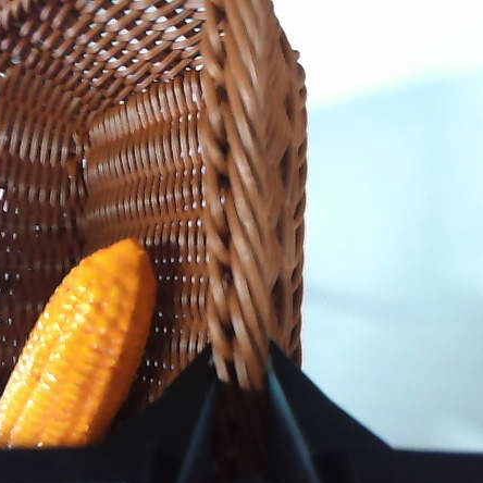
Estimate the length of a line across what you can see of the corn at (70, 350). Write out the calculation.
True size ≈ 4.5 cm
Opposite edges: (31, 331), (132, 380)
Size in pixels = √((132 - 31)² + (380 - 331)²) = 112 px
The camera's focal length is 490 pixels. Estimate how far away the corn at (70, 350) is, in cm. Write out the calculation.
Depth = focal length × true size / size in pixels = 490 × 4.5 / 112 = 19.7 cm
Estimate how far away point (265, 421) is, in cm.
11.0
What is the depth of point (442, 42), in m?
0.327
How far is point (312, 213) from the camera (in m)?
0.338
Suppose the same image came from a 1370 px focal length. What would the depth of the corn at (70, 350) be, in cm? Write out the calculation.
Depth = focal length × true size / size in pixels = 1370 × 4.5 / 112 = 55.0 cm
